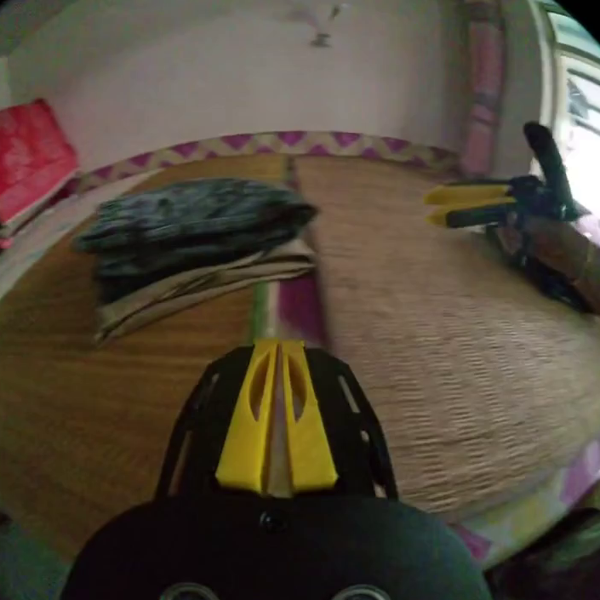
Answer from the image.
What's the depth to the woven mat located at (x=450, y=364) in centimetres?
About 30.6 centimeters.
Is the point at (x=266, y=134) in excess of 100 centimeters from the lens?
Yep.
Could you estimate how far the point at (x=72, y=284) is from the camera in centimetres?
About 43.2 centimeters.
